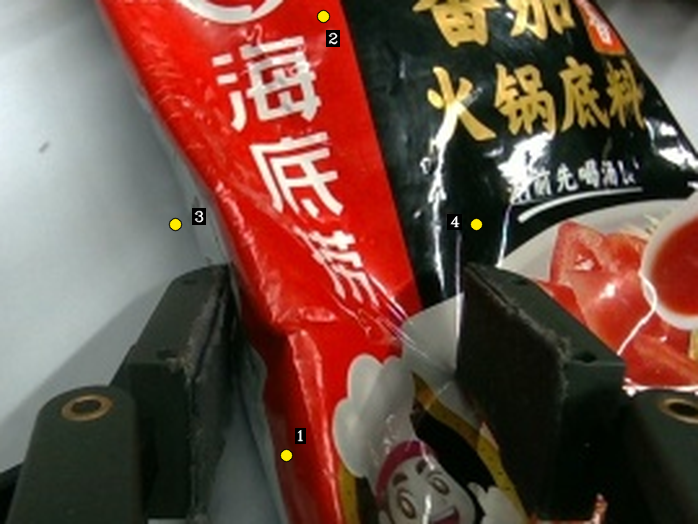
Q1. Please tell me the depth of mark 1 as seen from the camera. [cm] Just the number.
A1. 8.6

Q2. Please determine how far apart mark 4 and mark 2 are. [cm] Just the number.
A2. 4.8

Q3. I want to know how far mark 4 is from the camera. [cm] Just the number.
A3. 10.3

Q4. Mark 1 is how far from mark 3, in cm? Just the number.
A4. 6.0

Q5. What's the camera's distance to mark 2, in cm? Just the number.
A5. 10.6

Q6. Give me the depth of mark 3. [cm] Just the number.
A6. 12.2

